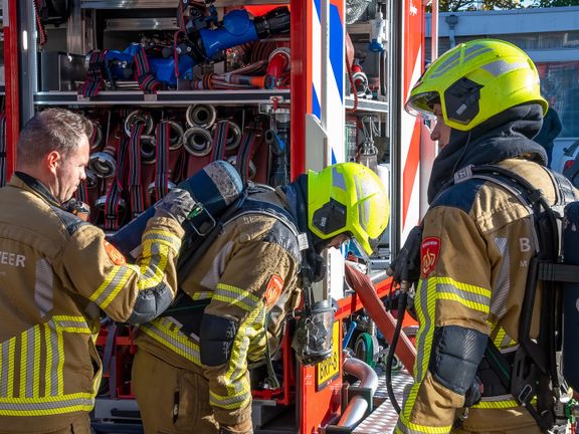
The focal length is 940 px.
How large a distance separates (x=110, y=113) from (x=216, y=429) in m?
2.16

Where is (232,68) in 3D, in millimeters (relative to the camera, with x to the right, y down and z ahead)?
(-296, -773, 4905)

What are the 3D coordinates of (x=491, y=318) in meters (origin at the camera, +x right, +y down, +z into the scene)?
(0.56, 0.28, 2.59)

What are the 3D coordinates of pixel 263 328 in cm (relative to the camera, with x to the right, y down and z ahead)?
(-10, 43, 360)

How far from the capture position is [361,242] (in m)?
3.75

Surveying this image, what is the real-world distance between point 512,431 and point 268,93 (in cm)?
222

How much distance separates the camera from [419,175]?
551 cm

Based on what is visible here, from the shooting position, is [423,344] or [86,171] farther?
[86,171]

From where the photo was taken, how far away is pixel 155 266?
3.23 metres

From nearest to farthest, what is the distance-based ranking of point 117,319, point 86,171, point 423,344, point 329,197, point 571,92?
point 423,344
point 117,319
point 329,197
point 86,171
point 571,92

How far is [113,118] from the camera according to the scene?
5.14 metres

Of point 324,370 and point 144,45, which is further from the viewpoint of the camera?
point 144,45

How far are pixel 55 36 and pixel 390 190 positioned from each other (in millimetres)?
2107

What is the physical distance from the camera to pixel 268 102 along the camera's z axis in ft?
14.2

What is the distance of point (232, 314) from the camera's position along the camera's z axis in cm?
336

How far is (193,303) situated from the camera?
3.59m

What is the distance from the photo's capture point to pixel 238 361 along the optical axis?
11.2 ft

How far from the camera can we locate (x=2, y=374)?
3001 mm

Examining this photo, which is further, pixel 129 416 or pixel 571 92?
pixel 571 92

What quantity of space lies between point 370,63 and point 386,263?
1096 mm

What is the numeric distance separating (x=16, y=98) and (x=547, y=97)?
13.5m

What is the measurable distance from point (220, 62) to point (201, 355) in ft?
6.38

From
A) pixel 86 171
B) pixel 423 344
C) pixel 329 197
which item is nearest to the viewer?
pixel 423 344
